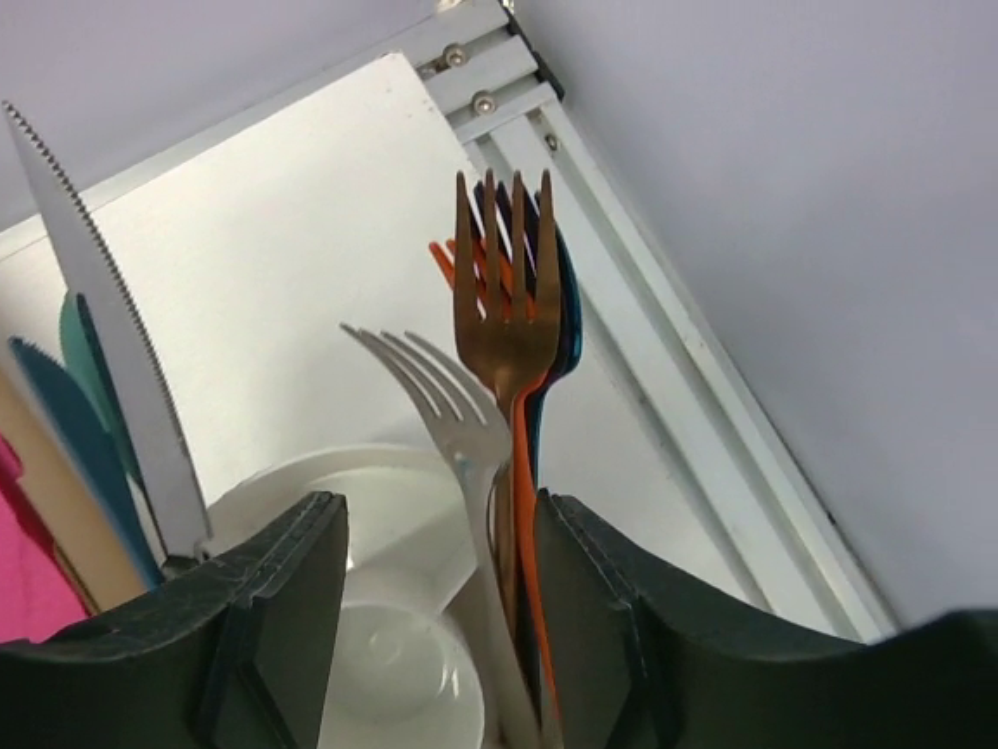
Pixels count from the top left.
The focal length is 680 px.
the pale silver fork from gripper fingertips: 4 cm
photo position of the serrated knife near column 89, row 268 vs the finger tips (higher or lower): higher
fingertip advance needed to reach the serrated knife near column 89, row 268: 4 cm
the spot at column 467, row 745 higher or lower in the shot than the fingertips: lower
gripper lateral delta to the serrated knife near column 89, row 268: left 8 cm
